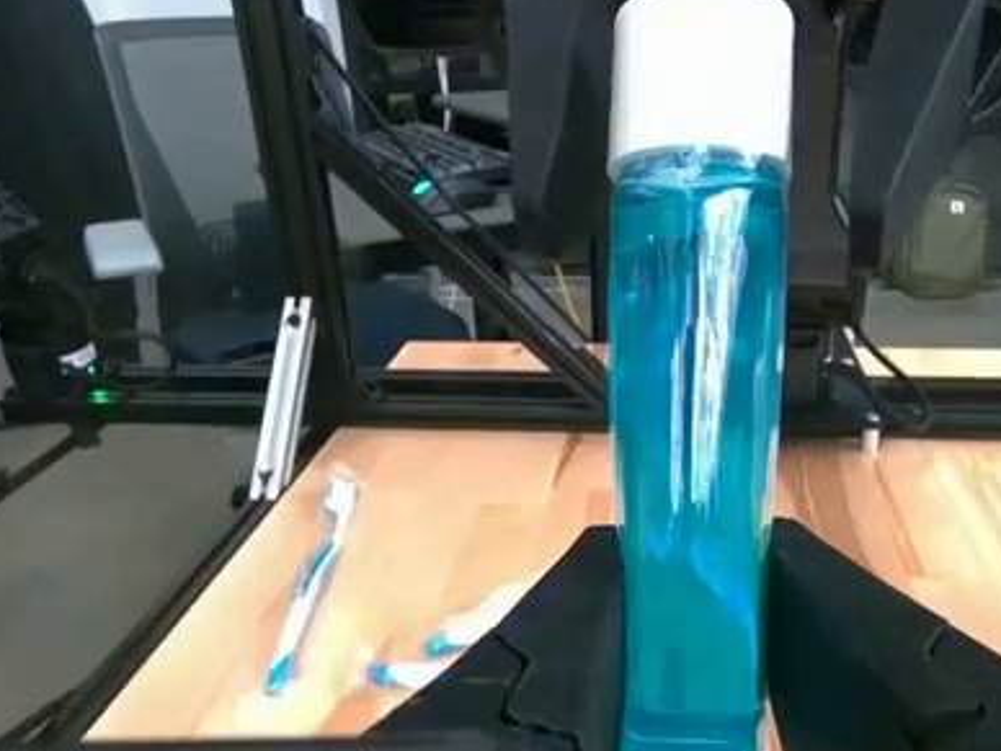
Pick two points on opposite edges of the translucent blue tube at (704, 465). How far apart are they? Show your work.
True span ≈ 1.8 cm
Opposite edges: (617, 465), (772, 465)
Span in the image = 772 − 617 = 155 px
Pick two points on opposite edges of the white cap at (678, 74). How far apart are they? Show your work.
True span ≈ 2.1 cm
Opposite edges: (615, 74), (790, 74)
Span in the image = 790 − 615 = 175 px
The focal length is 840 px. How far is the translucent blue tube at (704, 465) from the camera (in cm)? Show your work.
Distance = focal length × true span ÷ span in the image = 840 × 1.8 ÷ 155 = 9.8 cm
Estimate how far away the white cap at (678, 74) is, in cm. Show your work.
Distance = focal length × true span ÷ span in the image = 840 × 2.1 ÷ 175 = 10.1 cm
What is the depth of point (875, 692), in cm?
6.5
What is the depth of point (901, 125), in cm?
9.7
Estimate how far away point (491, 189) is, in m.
1.14
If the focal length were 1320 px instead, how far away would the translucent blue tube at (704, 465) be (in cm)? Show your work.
Distance = focal length × true span ÷ span in the image = 1320 × 1.8 ÷ 155 = 15.3 cm
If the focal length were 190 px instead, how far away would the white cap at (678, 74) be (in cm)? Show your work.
Distance = focal length × true span ÷ span in the image = 190 × 2.1 ÷ 175 = 2.3 cm
